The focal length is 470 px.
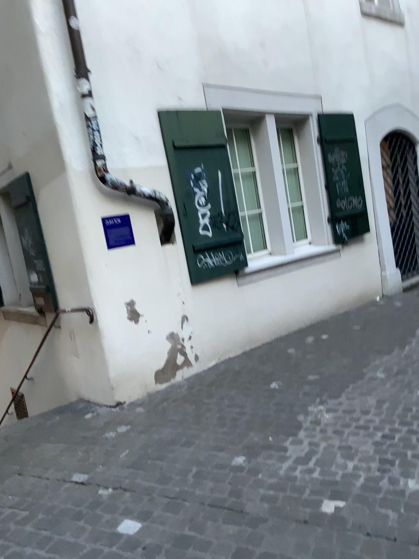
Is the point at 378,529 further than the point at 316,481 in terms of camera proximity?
No

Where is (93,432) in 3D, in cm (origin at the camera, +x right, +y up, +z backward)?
(-86, -113, -346)

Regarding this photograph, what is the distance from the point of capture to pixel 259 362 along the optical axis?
175 inches

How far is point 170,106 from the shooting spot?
445cm

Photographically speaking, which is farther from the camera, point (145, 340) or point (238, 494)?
point (145, 340)

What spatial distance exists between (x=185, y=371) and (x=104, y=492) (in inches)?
77.0

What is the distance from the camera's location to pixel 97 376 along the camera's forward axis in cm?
428

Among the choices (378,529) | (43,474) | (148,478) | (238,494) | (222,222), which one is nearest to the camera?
(378,529)

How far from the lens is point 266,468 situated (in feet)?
8.49

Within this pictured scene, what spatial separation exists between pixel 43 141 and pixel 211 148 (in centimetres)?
165

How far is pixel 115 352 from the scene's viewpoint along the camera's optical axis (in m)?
3.97

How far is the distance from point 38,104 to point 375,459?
3.63 meters

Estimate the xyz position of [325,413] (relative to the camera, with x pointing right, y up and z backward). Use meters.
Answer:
(0.79, -0.91, -3.20)

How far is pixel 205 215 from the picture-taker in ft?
15.3

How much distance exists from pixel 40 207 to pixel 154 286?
128 centimetres

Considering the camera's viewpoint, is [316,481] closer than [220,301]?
Yes

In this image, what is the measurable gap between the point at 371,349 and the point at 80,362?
8.87ft

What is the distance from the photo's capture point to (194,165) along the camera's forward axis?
4594 millimetres

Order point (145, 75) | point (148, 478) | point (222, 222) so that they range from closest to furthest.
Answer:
1. point (148, 478)
2. point (145, 75)
3. point (222, 222)

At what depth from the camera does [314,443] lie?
110 inches

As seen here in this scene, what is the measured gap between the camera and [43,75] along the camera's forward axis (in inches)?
146

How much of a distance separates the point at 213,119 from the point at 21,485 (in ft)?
12.1

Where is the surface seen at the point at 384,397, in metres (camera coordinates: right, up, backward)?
(1.24, -0.83, -3.30)
